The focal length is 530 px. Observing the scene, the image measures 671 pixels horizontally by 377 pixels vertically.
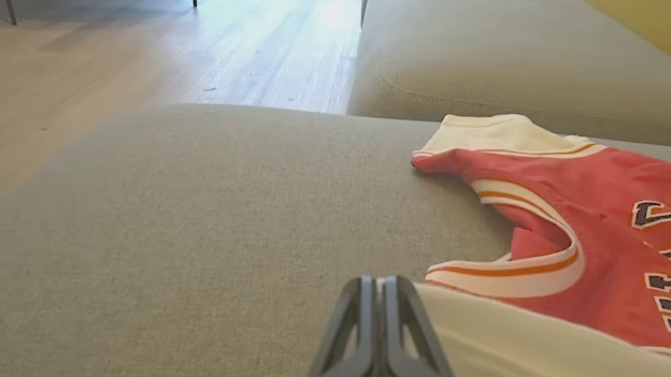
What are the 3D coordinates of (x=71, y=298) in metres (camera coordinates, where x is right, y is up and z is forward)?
(-0.130, -0.054, 0.265)

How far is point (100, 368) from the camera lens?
0.229 meters

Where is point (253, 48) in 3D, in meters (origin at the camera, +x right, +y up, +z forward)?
(-0.282, 0.480, 1.854)

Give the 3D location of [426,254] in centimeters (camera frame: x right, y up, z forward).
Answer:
(5.1, -3.7, 29.8)

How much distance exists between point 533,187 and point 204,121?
271 mm

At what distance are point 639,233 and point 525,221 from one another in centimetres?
8.0

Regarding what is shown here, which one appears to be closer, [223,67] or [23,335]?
[23,335]

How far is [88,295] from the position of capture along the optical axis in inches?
10.49

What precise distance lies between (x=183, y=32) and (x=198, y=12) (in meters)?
0.283

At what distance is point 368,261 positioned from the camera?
0.291 m

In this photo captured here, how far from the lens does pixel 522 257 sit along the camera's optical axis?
0.270 meters

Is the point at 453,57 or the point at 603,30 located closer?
the point at 453,57

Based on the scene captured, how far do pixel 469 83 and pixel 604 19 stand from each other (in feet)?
2.000

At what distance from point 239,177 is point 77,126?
1.055m

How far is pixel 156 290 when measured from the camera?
0.270 m

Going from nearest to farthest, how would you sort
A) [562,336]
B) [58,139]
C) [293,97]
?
[562,336], [58,139], [293,97]

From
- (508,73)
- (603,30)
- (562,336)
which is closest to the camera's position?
(562,336)

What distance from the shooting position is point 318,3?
2.476 m

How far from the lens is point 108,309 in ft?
0.847

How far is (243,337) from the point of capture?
244mm

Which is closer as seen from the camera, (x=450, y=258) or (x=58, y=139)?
(x=450, y=258)

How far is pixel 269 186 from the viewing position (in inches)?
14.06

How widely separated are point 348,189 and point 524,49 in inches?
22.28
